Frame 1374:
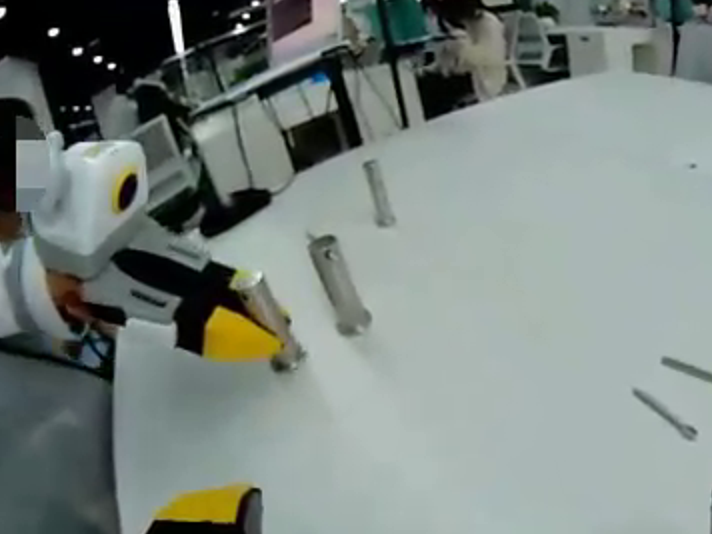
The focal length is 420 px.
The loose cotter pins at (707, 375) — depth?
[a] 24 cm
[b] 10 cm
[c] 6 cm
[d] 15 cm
[d] 15 cm
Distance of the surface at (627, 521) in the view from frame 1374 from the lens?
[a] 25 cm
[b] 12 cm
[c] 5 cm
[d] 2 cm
[b] 12 cm
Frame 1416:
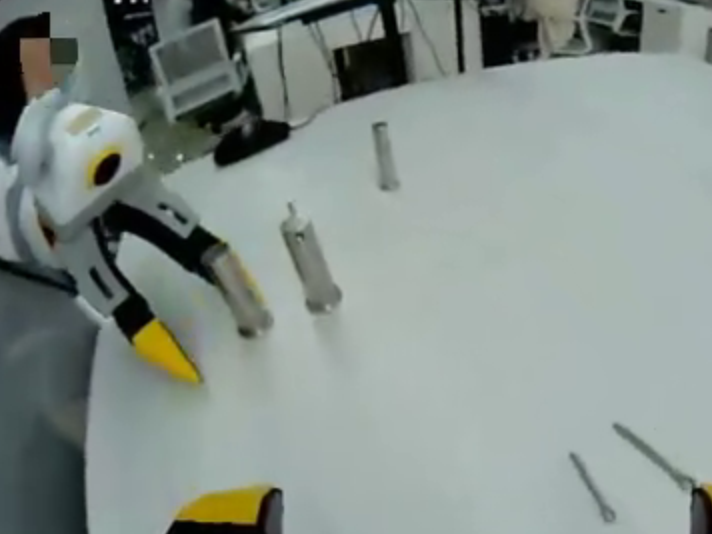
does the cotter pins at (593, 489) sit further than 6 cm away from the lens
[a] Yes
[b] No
[a] Yes
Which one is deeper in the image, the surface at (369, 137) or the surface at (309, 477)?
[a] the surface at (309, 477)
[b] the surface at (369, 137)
[b] the surface at (369, 137)
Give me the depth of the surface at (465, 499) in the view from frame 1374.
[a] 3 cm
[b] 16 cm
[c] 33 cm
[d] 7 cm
[b] 16 cm
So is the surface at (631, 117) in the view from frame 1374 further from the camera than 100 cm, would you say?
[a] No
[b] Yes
[a] No
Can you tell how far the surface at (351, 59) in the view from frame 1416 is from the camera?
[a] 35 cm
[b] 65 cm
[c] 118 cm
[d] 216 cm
[d] 216 cm
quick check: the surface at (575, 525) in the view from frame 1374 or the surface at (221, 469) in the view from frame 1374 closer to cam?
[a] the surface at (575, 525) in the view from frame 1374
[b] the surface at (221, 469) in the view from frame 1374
[a] the surface at (575, 525) in the view from frame 1374
